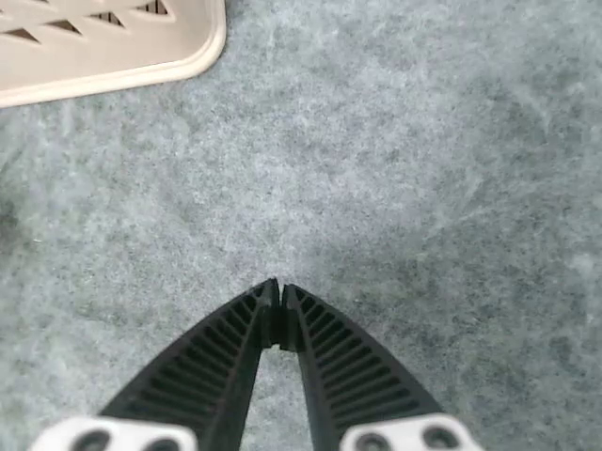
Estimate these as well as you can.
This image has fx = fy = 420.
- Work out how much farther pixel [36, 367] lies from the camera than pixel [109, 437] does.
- 84 mm.
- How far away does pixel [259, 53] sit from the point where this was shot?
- 169 mm.
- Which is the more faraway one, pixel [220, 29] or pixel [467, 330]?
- Pixel [220, 29].
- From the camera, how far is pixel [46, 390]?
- 153 mm.
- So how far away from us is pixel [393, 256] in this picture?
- 145 mm.
